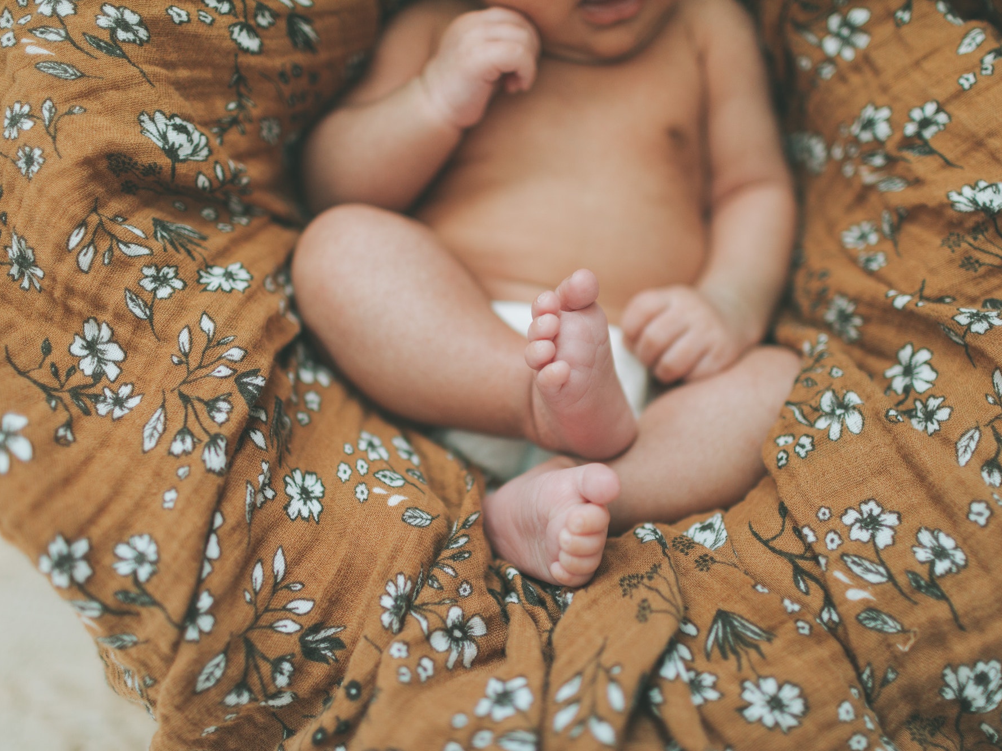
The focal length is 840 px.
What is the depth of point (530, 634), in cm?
25.8
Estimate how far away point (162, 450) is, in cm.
25.2
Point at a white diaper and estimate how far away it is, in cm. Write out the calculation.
Position in the image: (524, 450)
Endpoints: (465, 457), (623, 342)
Apparent span = √((623 - 465)² + (457 - 342)²) = 195 px
True span ≈ 8.0 cm
Distance = focal length · true span / apparent span = 840 · 8.0 / 195 = 34.5 cm
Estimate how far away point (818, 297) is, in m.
0.354
